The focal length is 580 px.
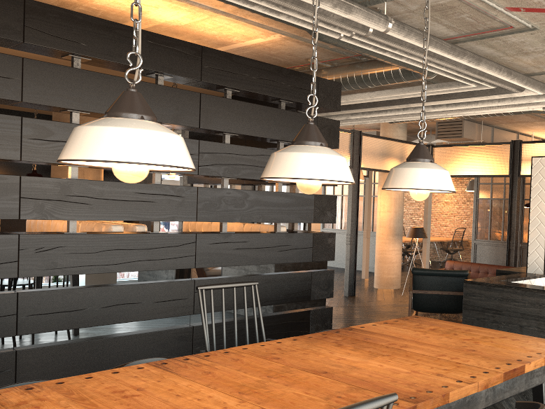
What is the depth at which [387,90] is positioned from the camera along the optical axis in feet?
21.2

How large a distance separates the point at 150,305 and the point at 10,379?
979 millimetres

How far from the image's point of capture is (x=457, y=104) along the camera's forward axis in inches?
262

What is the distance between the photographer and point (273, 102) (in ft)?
19.7

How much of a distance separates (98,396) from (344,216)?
12325 mm

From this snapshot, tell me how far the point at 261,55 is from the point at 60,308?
3.46 metres

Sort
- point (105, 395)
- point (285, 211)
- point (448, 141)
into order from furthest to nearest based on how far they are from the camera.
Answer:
point (448, 141), point (285, 211), point (105, 395)

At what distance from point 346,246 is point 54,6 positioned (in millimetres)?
6049

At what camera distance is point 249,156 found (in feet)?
18.2

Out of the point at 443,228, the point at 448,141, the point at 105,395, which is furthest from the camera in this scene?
the point at 443,228

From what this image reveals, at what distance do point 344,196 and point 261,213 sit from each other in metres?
8.93

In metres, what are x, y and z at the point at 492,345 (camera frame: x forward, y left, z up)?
(2.75, -1.07, -0.71)

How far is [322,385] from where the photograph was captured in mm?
2219

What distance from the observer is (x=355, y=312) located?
26.9ft

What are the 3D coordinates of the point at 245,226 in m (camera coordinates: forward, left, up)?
(6.58, 0.26, -0.24)

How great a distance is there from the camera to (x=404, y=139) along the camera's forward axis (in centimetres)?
1066

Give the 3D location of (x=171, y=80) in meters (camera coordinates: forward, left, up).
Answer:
(5.40, 0.78, 1.02)

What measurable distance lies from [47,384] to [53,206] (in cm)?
245

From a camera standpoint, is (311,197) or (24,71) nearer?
(24,71)

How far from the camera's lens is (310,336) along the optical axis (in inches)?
121

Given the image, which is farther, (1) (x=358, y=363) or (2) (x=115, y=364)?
(2) (x=115, y=364)

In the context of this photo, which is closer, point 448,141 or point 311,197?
point 311,197

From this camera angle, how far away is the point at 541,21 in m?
4.52
